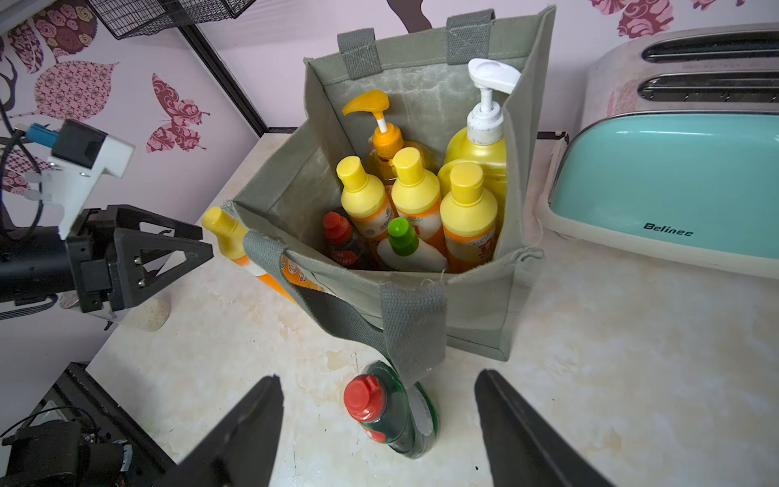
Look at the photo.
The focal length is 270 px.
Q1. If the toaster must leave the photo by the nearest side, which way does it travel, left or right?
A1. right

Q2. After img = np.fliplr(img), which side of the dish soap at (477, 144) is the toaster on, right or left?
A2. left

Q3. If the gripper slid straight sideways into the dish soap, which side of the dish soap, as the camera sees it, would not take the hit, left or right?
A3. right

